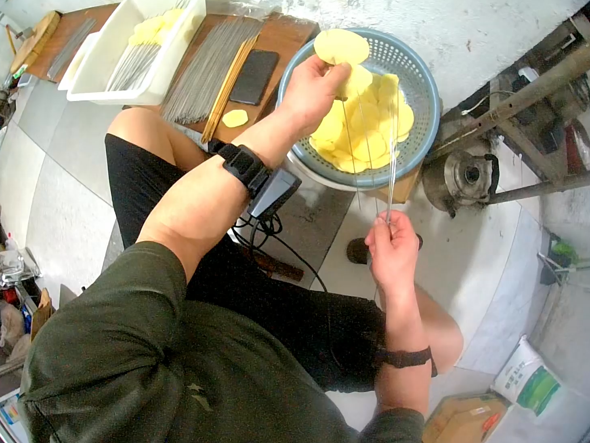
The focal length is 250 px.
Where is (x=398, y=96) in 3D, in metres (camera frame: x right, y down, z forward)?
(0.238, -0.281, 0.475)

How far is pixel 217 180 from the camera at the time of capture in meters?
0.271

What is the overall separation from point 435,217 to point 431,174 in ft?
0.574

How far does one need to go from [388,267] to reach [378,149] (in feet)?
0.974

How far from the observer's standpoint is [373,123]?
19.76 inches

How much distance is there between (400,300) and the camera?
0.318 meters

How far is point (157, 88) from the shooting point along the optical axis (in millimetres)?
451

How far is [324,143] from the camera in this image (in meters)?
0.541

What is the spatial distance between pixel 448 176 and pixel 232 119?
64.3cm

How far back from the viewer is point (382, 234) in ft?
1.127

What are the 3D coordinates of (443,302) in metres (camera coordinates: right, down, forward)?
(0.577, 0.317, 0.804)

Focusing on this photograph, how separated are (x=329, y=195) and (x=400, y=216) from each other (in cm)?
46.9

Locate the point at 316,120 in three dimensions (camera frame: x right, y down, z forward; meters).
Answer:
(0.028, -0.128, 0.296)

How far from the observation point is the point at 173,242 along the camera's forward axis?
0.252 metres

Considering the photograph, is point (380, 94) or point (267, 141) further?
point (380, 94)

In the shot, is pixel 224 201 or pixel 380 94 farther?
pixel 380 94

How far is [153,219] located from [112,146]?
21.3cm

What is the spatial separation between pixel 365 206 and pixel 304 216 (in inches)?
8.02

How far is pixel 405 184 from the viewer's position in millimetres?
590

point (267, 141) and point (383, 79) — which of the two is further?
point (383, 79)

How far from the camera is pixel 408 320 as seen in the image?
31.6cm
